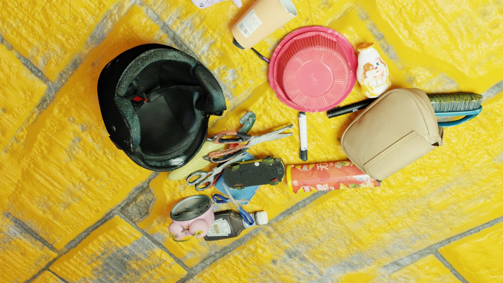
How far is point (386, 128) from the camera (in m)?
0.709
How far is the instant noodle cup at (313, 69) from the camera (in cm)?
76.1
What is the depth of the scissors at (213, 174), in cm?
90.8
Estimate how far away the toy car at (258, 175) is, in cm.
88.9
